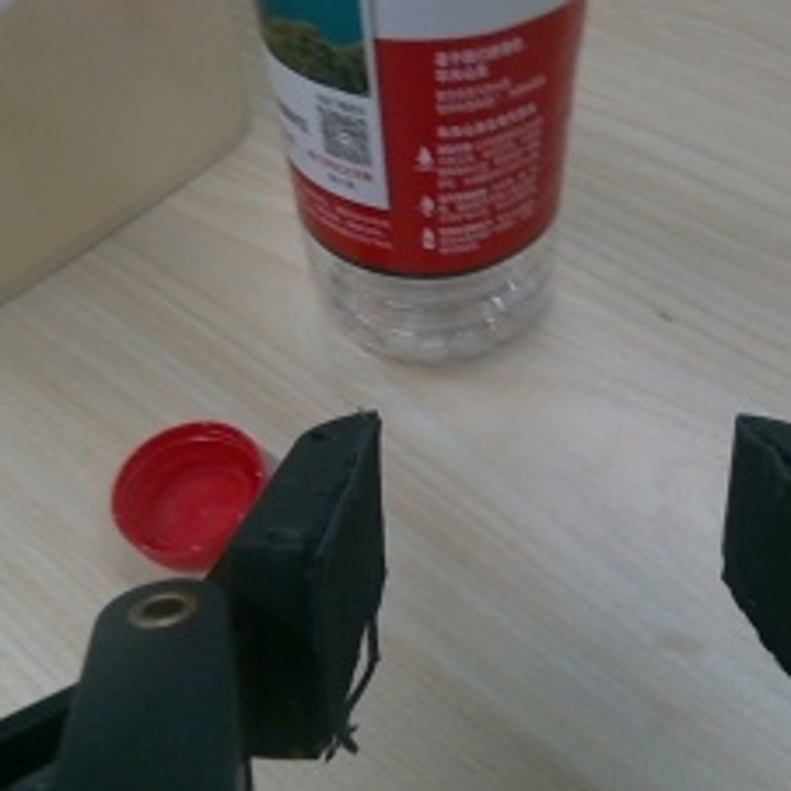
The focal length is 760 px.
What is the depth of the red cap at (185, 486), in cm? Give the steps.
Actual span ~ 3.2 cm
Opposite edges: (143, 550), (226, 425)
Apparent span = sqrt((226 - 143)**2 + (550 - 425)**2) = 150 px
Distance = focal length * actual span / apparent span = 760 * 3.2 / 150 = 16.2 cm
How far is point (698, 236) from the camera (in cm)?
22.2
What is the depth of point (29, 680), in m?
0.151
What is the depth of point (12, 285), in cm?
20.6
